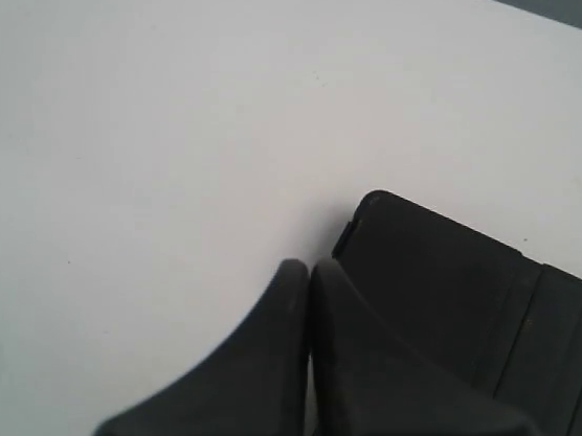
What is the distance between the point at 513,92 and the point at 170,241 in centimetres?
29.1

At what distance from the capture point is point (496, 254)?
30.1 centimetres

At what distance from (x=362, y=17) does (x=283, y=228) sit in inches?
8.06

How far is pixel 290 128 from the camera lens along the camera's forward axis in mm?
415

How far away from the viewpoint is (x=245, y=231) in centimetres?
38.9

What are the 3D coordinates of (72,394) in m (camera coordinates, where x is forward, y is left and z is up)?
(0.364, 0.147, -0.119)

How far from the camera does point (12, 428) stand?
36.2 centimetres

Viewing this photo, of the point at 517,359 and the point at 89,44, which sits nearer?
the point at 517,359

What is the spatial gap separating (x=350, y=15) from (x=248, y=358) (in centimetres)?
42.4

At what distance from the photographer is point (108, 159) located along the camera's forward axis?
42.6cm

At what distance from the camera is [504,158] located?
38.3cm

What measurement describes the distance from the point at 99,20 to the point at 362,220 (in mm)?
332

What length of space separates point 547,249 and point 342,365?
330 mm

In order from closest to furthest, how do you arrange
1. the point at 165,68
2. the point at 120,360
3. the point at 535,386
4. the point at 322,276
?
the point at 322,276 < the point at 535,386 < the point at 120,360 < the point at 165,68

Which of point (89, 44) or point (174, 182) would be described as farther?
point (89, 44)

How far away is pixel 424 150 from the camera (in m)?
0.393

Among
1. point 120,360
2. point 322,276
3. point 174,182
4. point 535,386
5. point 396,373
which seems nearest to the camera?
point 396,373

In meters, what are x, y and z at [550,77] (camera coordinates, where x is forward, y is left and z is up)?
(0.401, -0.205, 0.111)

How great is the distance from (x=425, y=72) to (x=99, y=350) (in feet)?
1.069

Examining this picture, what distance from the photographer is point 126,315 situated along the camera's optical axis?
379 mm

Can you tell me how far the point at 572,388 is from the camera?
0.273 metres

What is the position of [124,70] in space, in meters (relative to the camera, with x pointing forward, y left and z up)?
(0.456, 0.148, 0.131)

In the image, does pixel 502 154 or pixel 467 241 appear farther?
pixel 502 154
